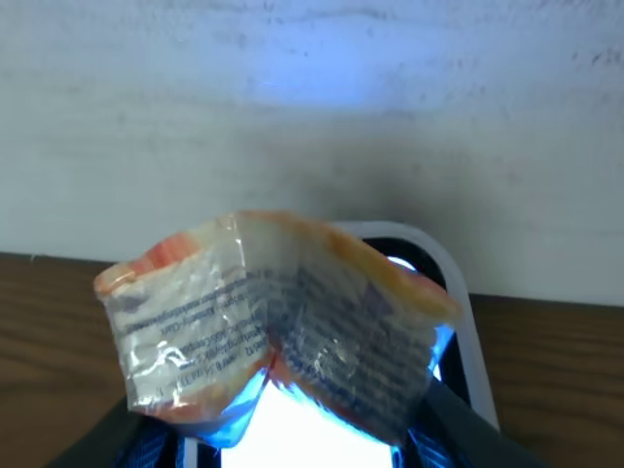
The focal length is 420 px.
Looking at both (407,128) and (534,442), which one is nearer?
(407,128)

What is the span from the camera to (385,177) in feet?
0.558

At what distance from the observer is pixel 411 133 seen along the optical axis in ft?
0.501

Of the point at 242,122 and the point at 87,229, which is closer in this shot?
the point at 242,122

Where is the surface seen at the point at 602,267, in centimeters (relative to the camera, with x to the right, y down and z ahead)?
(13.3, 1.5, 20.5)

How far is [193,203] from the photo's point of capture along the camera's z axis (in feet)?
0.626

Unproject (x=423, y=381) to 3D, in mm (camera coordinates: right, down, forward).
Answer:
(18, 24, 72)

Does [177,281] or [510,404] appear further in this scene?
[510,404]

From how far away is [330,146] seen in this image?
16.0cm

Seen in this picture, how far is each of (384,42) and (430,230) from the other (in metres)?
0.092

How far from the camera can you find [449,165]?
0.163 meters

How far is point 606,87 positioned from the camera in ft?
0.442

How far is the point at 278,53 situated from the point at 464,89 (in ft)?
0.197

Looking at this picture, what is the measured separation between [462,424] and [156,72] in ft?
0.444

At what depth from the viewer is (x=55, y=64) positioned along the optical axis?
0.455 ft

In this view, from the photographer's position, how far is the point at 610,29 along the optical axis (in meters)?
0.121

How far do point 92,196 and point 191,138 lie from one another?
0.070 metres

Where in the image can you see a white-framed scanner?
(480, 369)
